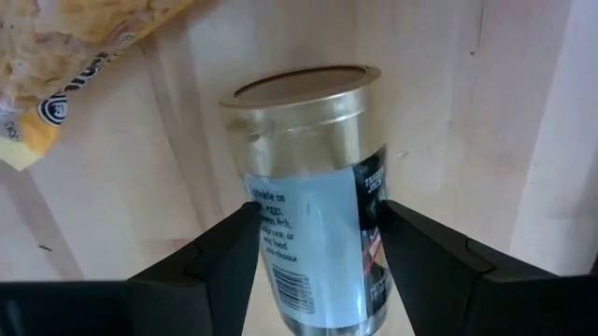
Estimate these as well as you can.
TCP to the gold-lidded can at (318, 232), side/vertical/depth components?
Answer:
Estimate: 3 mm left, 1 mm down and 8 mm back.
